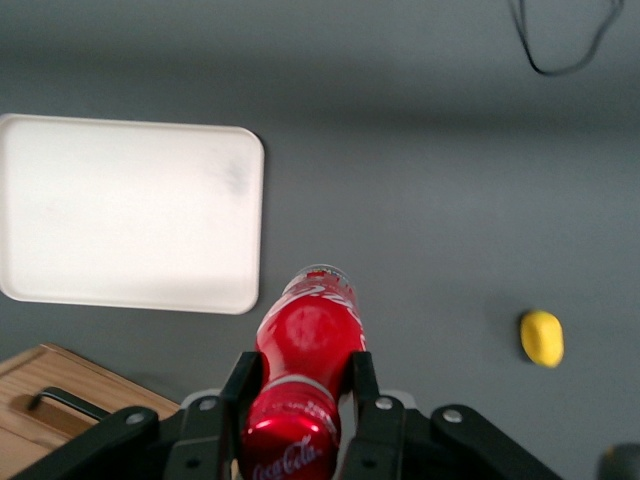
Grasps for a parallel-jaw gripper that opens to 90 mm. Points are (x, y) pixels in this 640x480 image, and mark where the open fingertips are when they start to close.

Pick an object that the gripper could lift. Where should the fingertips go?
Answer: [[512, 340], [566, 329]]

